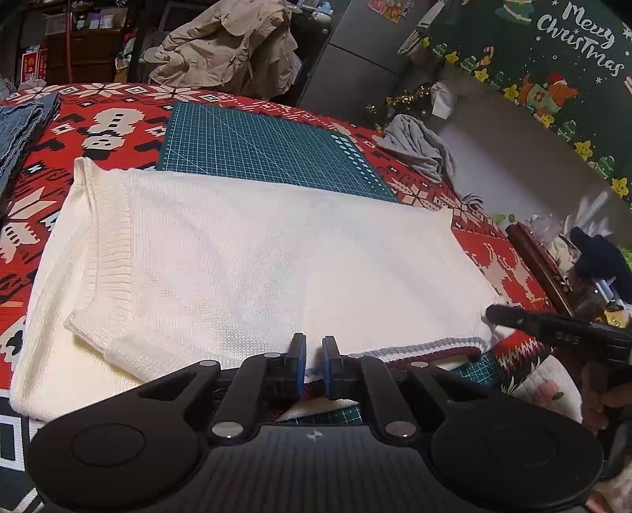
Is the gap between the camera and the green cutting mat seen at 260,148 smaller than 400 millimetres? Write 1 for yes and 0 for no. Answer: 1
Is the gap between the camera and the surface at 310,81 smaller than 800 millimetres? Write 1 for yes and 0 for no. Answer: 0
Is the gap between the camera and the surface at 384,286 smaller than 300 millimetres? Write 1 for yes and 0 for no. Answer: 1
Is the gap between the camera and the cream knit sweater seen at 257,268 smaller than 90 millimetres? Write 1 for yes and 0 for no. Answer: 0
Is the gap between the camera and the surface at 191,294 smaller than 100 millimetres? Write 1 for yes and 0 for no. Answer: 0
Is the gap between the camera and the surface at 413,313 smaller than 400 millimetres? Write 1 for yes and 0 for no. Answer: 1
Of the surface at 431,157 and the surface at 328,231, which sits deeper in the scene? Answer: the surface at 431,157
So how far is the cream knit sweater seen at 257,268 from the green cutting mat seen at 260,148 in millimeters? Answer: 209 millimetres
